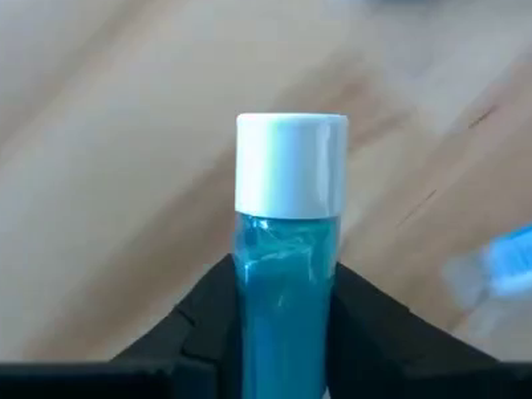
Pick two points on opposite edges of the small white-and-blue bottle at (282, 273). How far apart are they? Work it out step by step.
Real size ≈ 1.9 cm
Edges: (238, 272), (334, 275)
Size in the image = √((334 - 238)² + (275 - 272)²) = 96 px
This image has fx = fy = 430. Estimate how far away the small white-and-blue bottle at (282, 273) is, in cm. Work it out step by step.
Depth = focal length · real size / size in the image = 430 · 1.9 / 96 = 8.5 cm
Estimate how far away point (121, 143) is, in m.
0.139
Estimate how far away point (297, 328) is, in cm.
8.1
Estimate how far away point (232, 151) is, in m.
0.141
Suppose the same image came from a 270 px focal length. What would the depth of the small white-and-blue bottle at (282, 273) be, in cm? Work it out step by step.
Depth = focal length · real size / size in the image = 270 · 1.9 / 96 = 5.3 cm
